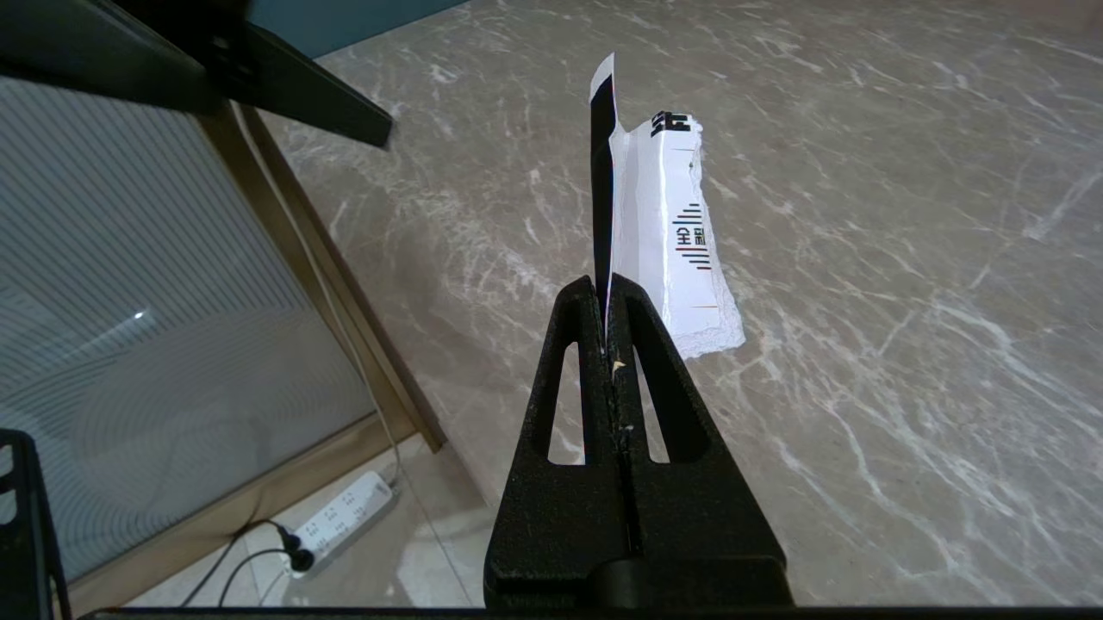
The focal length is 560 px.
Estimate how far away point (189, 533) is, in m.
1.004
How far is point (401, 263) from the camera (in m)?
0.297
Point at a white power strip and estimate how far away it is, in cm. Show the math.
Location: (358, 506)
Edges: (321, 509), (350, 542)
Apparent size = √((350 − 321)² + (542 − 509)²) = 44 px
Real size ≈ 8.7 cm
Depth = focal length × real size ÷ apparent size = 560 × 8.7 ÷ 44 = 110.7 cm
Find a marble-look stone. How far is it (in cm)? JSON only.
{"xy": [901, 114], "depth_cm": 33.3}
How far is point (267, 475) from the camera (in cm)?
102.9
